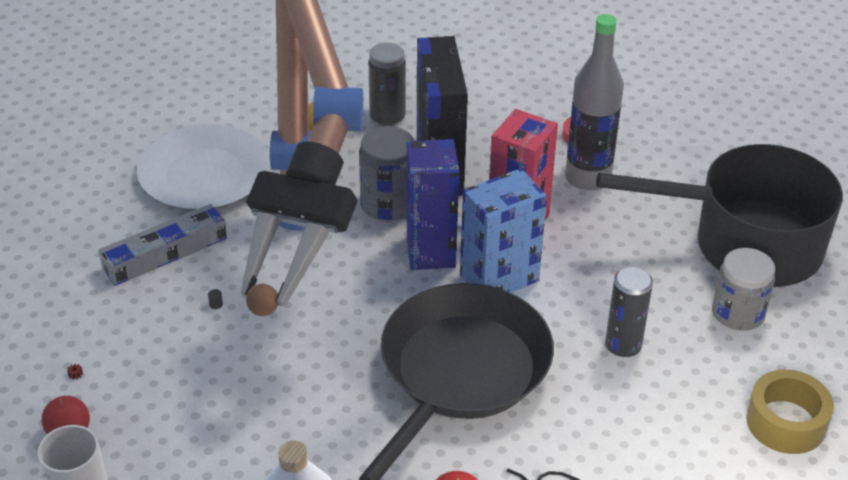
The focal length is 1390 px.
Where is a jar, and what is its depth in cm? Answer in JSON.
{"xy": [387, 83], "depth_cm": 228.1}
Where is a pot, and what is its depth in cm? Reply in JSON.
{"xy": [761, 200], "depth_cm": 220.6}
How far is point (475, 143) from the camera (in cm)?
231.3
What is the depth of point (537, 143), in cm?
202.2
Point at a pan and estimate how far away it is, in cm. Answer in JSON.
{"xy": [461, 357], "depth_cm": 195.7}
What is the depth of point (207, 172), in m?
2.25
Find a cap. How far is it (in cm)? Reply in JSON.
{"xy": [215, 299], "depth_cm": 201.3}
